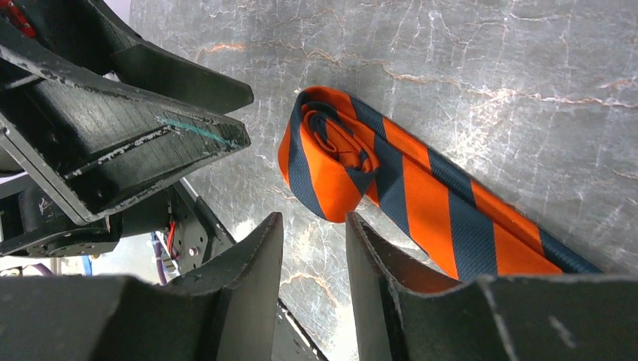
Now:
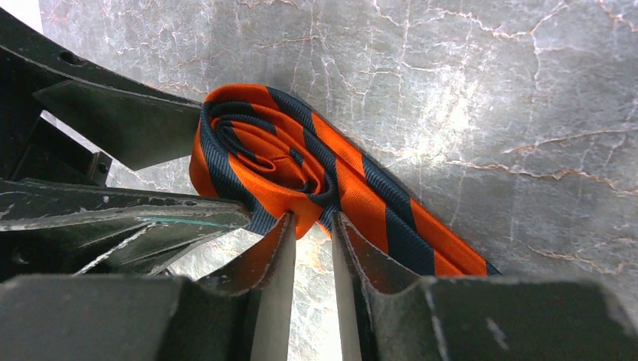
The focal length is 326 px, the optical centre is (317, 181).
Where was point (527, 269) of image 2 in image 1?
[609, 191]
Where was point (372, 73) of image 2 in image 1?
[478, 24]
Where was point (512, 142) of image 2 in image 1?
[609, 78]
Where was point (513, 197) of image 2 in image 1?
[603, 127]
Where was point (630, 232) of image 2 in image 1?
out of view
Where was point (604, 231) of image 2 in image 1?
out of view
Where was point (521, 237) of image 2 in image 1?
[607, 162]
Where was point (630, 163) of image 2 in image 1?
out of view
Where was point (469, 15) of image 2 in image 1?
out of view
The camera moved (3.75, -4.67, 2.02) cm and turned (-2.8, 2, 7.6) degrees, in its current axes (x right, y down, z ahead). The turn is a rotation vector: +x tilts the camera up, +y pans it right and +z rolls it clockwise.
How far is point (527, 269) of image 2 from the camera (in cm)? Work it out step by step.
Same point in image 1: (609, 191)
Lens distortion: small
With the camera's turn undone = (609, 191) rotated by (2.8, -2, -7.6) degrees = (588, 138)
Parallax in y = 138 - 269 = -131 px
Pixels from centre = 138 - 181 = -43 px
Depth = (focal length * move down - pixels from centre * move ahead) / parallax = (326 * (-4.67) - (-43) * 2.02) / (-131) = (-1522.42 - (-86.86)) / (-131) = -1435.56 / (-131) = 11.0 cm
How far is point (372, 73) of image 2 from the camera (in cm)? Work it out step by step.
Same point in image 1: (478, 24)
Lens distortion: small
With the camera's turn undone = (478, 24) rotated by (2.8, -2, -7.6) degrees = (445, -13)
Parallax in y = -13 - 73 = -86 px
Pixels from centre = -13 - 181 = -194 px
Depth = (focal length * move down - pixels from centre * move ahead) / parallax = (326 * (-4.67) - (-194) * 2.02) / (-86) = (-1522.42 - (-391.88)) / (-86) = -1130.54 / (-86) = 13.1 cm
